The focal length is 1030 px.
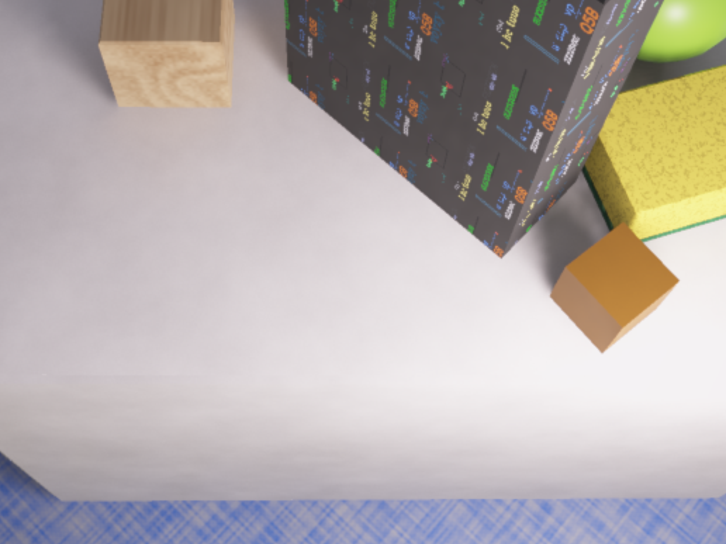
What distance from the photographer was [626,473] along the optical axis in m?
0.675

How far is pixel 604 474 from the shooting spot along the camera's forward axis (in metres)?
0.678

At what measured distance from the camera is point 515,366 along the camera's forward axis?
487 mm

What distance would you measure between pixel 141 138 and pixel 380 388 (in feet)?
0.580

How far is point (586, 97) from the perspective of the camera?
0.397m

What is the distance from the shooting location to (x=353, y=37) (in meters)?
0.454

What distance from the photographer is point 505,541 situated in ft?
2.438

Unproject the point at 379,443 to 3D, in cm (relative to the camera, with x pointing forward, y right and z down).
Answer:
(59.1, 0.9, 9.7)

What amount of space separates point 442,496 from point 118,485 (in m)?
0.225

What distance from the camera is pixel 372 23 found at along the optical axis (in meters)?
0.434

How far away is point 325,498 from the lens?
74.4 cm

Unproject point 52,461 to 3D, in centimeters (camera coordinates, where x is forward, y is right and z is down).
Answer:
(62.5, -18.5, 11.3)

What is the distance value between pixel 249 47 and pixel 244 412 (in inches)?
7.60

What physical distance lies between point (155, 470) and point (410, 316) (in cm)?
24.0

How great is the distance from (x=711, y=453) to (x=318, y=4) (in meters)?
0.364

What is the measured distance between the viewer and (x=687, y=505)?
2.487 feet

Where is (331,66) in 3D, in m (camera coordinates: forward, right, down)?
(0.492, -0.015, -0.099)
